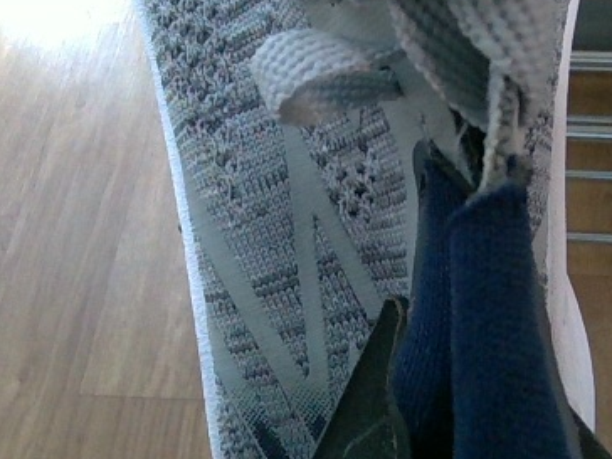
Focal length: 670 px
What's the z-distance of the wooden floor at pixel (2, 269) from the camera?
0.599 metres
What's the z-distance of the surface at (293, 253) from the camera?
0.114 metres
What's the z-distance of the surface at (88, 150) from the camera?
0.641 metres
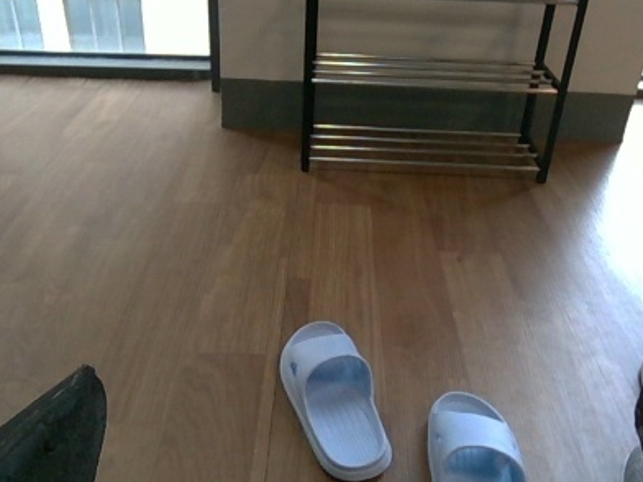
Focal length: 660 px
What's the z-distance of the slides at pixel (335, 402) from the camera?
0.759 metres
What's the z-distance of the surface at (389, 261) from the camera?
1.053 metres
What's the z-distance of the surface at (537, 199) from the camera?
1.266 metres
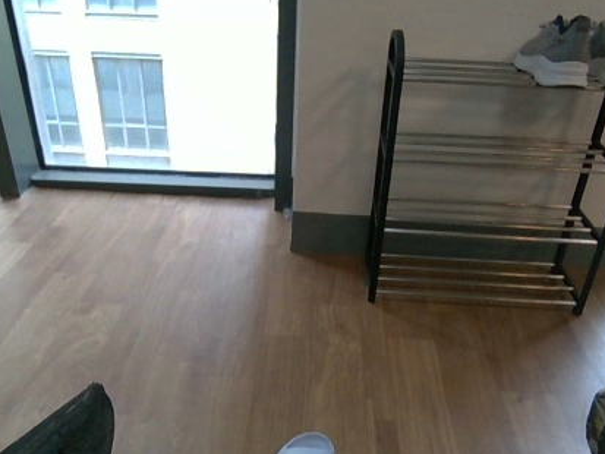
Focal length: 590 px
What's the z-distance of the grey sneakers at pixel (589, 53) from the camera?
0.999 metres
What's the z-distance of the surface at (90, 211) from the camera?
1.564 metres
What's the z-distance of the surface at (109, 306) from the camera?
1.167 metres
